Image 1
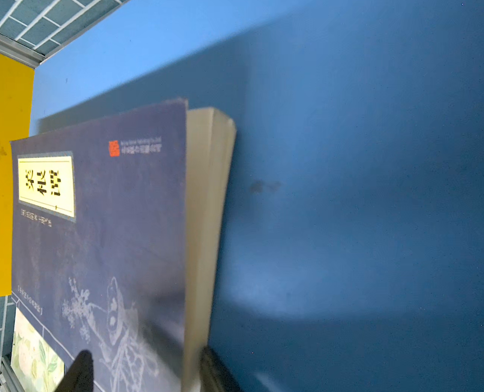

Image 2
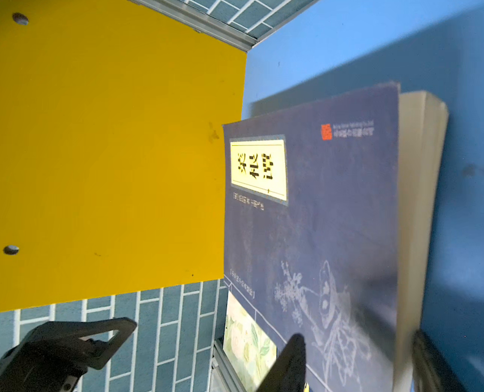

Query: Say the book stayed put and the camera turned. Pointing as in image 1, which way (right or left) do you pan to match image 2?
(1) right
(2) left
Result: 2
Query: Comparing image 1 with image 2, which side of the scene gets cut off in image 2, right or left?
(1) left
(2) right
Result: 2
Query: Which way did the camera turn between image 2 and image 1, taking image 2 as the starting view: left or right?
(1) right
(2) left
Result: 1
